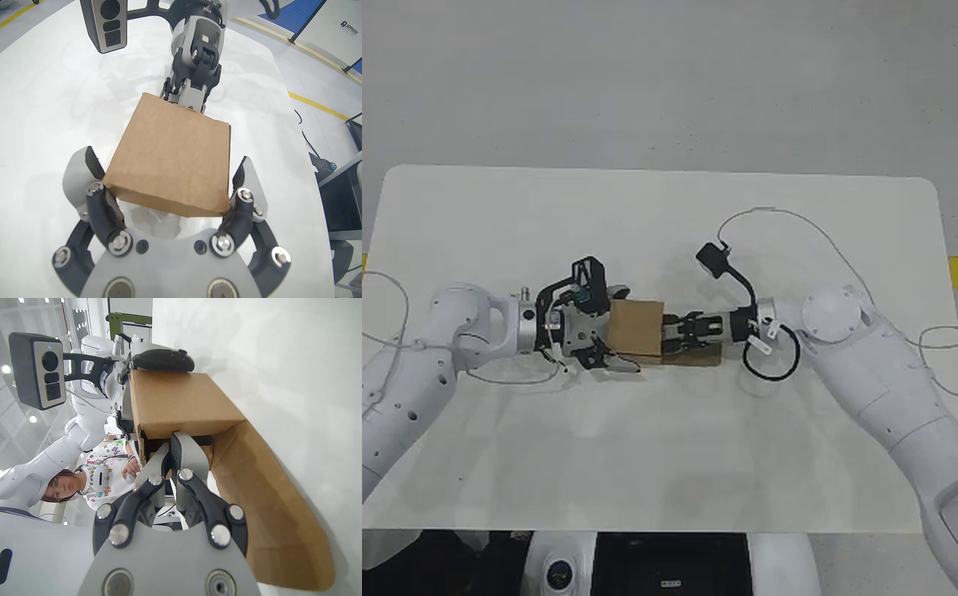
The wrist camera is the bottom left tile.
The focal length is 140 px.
- the carton at <181, 405> depth from viewpoint (cm): 10.8
- the spot at pixel <45, 443> depth from viewpoint (cm): 415.1
- the spot at pixel <112, 387> depth from viewpoint (cm): 18.3
- the spot at pixel <215, 518> depth from viewpoint (cm): 6.2
- the spot at pixel <242, 324> depth from viewpoint (cm): 9.5
- the spot at pixel <39, 528> depth from viewpoint (cm): 30.7
